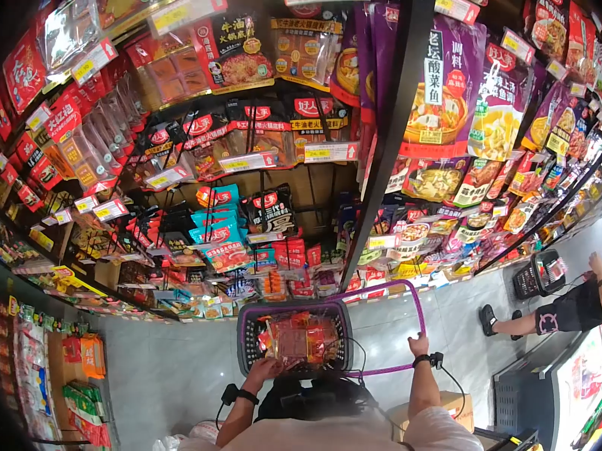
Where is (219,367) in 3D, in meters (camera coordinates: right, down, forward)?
(-0.600, 1.015, 1.361)

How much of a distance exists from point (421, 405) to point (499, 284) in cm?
172.7

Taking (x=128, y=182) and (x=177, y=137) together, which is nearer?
(x=177, y=137)

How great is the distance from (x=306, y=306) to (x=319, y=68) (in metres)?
1.059

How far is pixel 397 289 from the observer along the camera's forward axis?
147.9 cm

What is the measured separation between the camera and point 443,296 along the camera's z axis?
4.944ft

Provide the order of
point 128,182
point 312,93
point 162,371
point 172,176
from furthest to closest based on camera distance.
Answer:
point 162,371 → point 128,182 → point 312,93 → point 172,176

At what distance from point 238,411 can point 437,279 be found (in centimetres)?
153.1

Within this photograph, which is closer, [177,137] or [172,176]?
[172,176]

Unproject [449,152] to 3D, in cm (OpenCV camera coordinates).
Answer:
(27.1, -13.8, 34.9)

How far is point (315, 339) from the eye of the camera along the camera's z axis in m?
1.102

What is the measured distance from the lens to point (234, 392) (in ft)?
1.619

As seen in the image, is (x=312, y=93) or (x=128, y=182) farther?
(x=128, y=182)

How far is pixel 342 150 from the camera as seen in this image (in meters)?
0.401

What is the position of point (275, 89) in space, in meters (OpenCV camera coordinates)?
(-0.073, -0.372, 0.556)

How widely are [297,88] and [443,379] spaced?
1.772 m

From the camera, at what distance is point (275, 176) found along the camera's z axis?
0.890 m

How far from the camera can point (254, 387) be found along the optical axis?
51.9 centimetres

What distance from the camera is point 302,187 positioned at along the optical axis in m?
0.966

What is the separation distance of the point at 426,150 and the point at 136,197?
1.004m

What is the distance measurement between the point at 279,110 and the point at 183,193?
0.539 m

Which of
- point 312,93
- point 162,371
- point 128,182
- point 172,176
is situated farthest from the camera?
point 162,371

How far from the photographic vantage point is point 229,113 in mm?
570
